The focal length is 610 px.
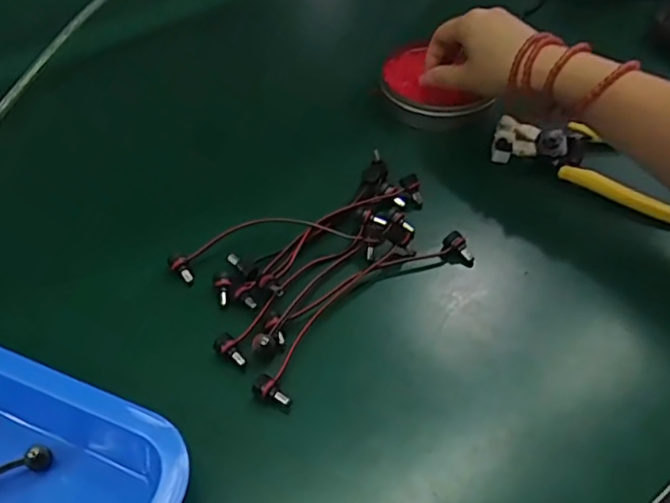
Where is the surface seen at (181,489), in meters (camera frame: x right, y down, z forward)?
(-0.072, 0.112, 0.282)

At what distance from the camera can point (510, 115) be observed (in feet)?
1.57

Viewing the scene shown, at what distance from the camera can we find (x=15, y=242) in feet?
1.52

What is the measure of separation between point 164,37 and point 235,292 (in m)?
0.38

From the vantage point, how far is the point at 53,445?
324 mm

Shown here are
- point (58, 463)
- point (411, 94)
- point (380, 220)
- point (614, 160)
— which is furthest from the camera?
point (411, 94)

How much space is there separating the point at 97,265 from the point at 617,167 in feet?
1.36

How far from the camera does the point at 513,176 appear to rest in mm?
476

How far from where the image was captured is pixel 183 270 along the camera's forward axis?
15.76 inches

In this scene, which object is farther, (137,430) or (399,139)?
(399,139)

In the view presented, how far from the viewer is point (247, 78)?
661 millimetres

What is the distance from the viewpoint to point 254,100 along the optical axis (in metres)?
0.68

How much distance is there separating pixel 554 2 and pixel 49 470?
636mm

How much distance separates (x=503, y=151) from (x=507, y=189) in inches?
1.16

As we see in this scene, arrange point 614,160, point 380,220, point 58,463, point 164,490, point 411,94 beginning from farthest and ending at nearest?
point 411,94 > point 614,160 > point 380,220 > point 58,463 > point 164,490

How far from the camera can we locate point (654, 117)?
1.251 feet

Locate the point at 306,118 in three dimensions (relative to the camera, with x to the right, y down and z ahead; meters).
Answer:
(-0.033, -0.150, 0.684)

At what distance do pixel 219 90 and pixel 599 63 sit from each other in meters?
0.42

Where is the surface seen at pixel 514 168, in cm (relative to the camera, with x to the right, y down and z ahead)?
(13.7, -6.4, 47.5)

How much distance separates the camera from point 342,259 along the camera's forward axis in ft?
1.34

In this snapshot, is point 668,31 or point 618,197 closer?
point 618,197

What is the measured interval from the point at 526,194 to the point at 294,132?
1.033 feet

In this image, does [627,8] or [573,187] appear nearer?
[573,187]
